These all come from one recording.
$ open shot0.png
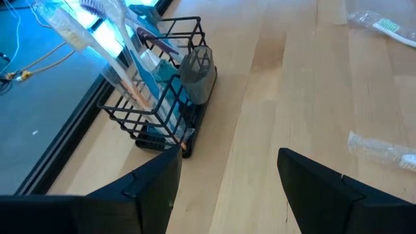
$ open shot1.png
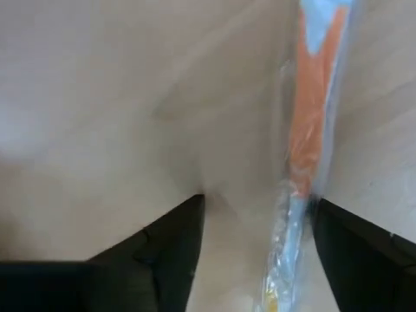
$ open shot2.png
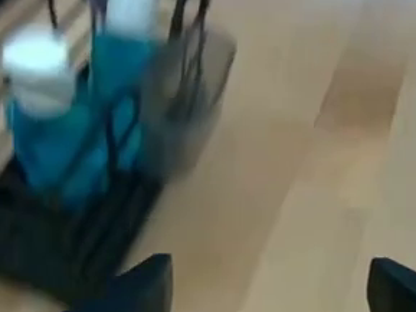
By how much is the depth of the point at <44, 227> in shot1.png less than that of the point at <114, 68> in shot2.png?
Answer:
100 millimeters
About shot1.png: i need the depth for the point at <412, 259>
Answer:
Approx. 57 millimeters
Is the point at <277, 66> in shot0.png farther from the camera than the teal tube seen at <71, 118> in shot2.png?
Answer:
Yes
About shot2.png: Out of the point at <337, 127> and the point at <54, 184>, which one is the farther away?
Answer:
The point at <337, 127>
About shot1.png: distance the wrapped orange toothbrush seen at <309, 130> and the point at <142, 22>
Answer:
Approx. 60 millimeters
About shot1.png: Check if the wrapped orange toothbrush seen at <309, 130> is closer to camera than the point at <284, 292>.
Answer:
Yes
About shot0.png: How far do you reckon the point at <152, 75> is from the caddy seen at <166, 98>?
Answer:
Approx. 25 millimeters
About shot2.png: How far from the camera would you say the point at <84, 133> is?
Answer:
Approx. 196 millimeters
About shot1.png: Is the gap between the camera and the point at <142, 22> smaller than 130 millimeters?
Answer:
Yes
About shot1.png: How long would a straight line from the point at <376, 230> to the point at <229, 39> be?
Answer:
Approx. 67 millimeters
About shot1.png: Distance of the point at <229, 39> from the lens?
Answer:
Approx. 81 millimeters
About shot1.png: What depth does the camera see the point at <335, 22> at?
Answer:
Approx. 74 millimeters
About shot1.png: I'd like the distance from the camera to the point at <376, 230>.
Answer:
Approx. 72 millimeters
